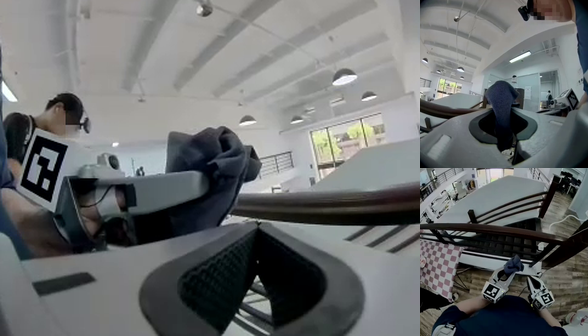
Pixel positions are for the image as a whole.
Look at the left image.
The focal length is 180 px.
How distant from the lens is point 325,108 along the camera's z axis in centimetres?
521.9

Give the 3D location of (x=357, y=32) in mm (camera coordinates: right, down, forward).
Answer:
(3156, -3028, 2516)

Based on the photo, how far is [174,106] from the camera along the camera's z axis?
5.402 meters

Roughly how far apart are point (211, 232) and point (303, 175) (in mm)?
6623

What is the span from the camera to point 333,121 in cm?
522.2

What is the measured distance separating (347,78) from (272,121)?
3.443m

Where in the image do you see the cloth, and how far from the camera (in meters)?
(203, 164), 0.181 meters

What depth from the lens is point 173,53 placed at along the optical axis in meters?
3.725

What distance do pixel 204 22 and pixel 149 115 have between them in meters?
3.057

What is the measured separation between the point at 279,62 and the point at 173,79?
2946 millimetres

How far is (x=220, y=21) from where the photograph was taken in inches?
110.58

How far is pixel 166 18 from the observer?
8.107 feet

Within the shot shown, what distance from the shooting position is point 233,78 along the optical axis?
497.3 centimetres

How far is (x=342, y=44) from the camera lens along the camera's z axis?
302.8 centimetres

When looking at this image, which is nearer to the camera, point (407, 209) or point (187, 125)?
point (407, 209)

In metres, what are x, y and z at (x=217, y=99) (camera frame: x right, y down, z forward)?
(0.190, -2.202, 5.679)

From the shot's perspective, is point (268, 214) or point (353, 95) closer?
point (268, 214)

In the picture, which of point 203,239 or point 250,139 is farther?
point 250,139
